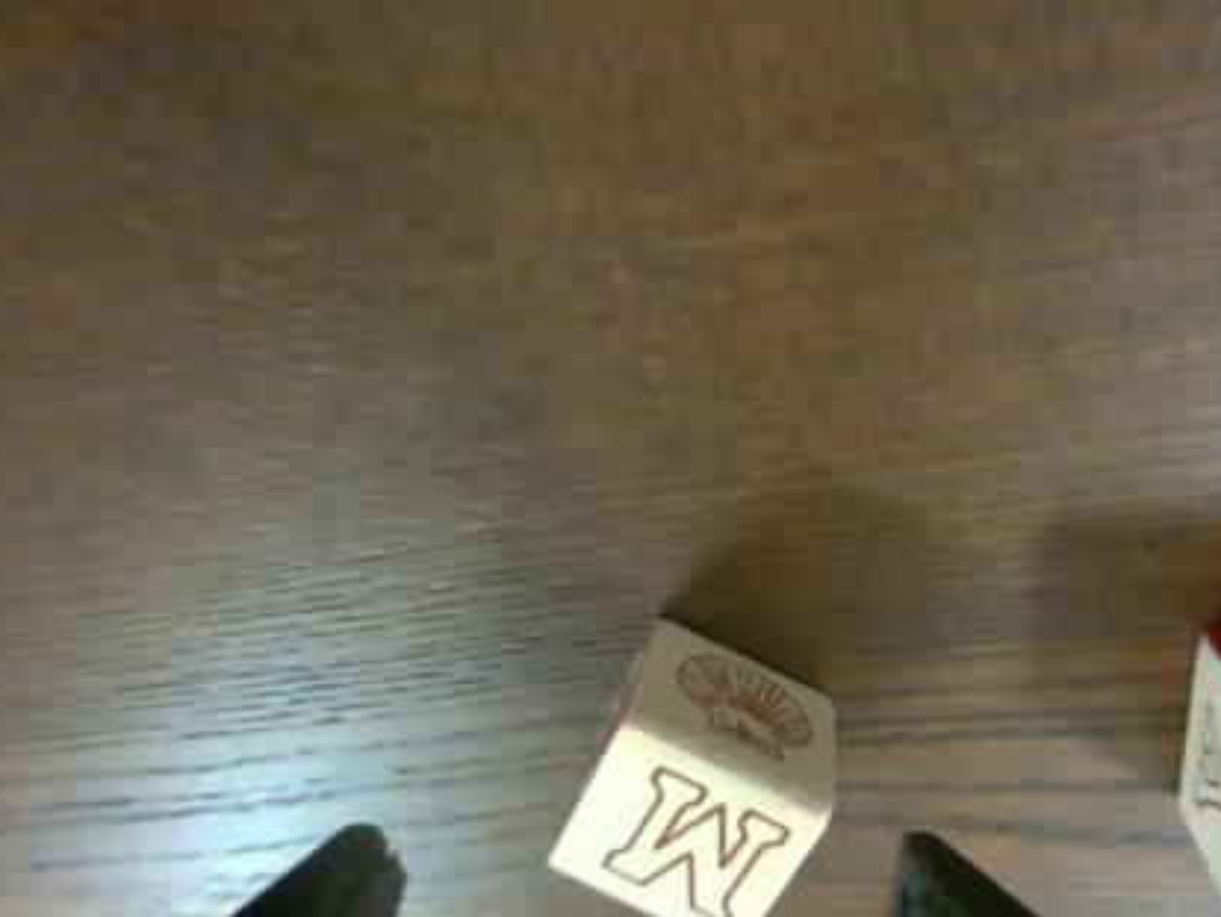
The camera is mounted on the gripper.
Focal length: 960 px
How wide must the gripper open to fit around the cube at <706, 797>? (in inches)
1.2
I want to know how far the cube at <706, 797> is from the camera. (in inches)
4.9
